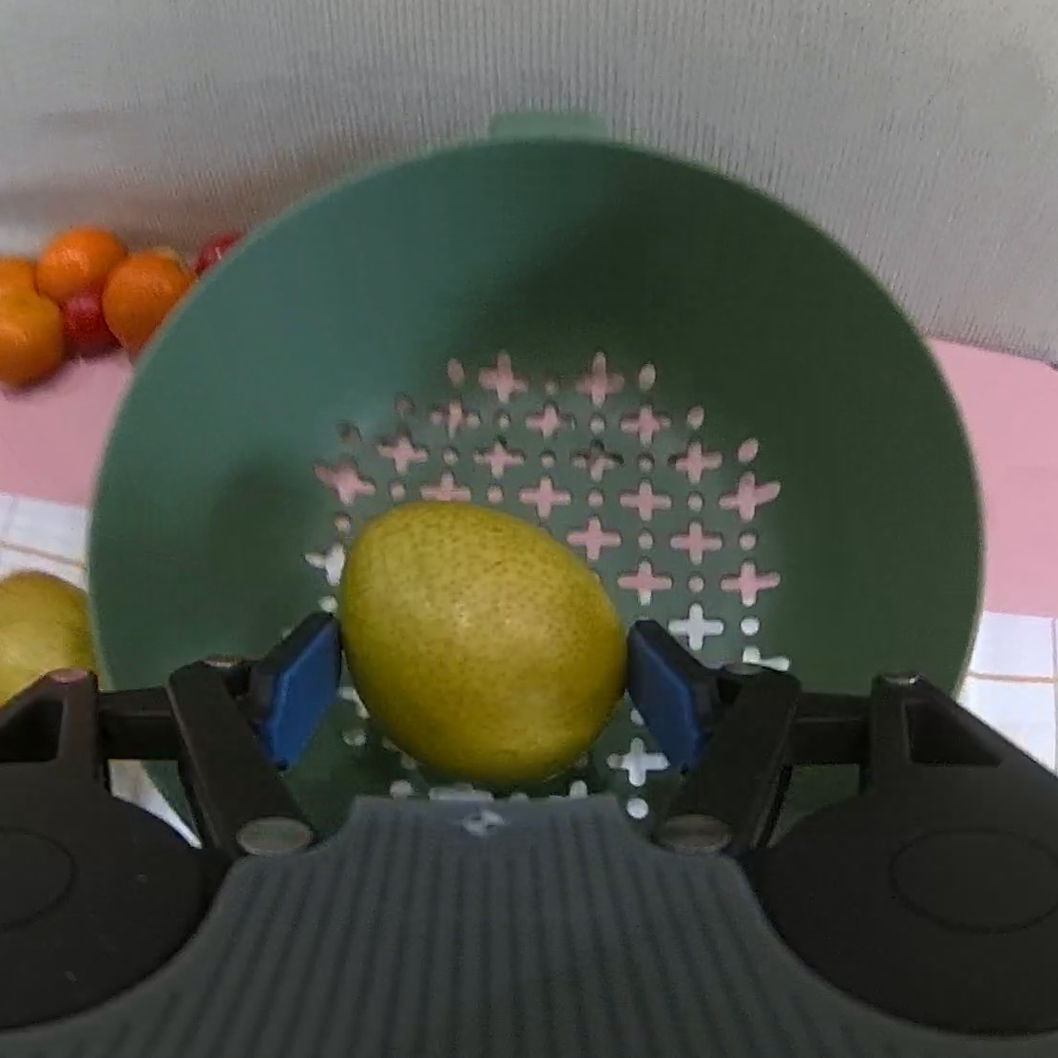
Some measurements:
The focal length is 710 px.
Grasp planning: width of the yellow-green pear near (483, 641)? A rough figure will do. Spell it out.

five centimetres

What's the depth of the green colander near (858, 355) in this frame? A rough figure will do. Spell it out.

sixteen centimetres

